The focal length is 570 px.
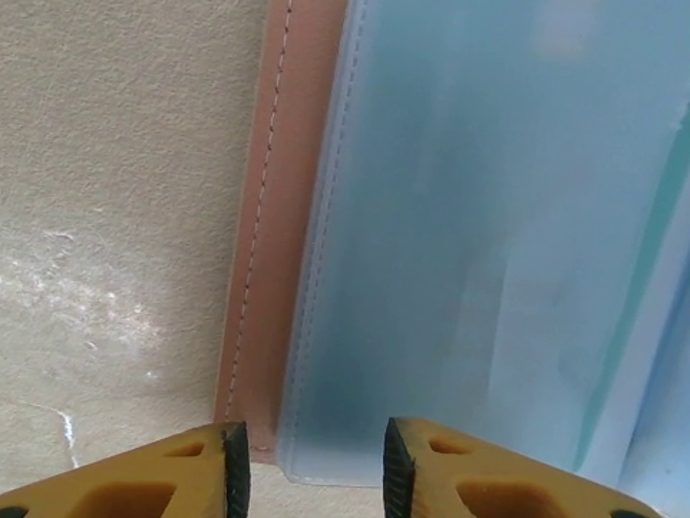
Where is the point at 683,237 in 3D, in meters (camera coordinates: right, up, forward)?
(0.057, 0.004, 0.097)

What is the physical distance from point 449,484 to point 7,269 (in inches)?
3.21

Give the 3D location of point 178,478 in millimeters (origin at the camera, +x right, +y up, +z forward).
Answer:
(-21, -28, 71)

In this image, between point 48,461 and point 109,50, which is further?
point 48,461

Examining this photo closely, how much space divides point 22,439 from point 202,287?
0.05 meters

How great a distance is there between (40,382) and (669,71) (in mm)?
121

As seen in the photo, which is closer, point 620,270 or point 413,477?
point 413,477

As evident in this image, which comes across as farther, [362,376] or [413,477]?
[362,376]

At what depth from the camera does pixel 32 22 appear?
0.280 ft

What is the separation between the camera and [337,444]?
10.4 cm

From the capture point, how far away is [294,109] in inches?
3.58

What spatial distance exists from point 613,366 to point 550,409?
13 mm

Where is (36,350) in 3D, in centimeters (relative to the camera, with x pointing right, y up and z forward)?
(-5.7, -1.7, 10.2)

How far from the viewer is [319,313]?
98mm

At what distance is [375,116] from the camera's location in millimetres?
89

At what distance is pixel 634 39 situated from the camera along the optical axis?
8.8cm

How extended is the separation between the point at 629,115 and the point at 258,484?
9.5cm

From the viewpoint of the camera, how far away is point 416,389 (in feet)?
0.34

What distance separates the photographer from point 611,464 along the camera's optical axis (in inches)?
4.28

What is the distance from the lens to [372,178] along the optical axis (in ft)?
0.30

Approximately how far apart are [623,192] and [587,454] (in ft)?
0.16
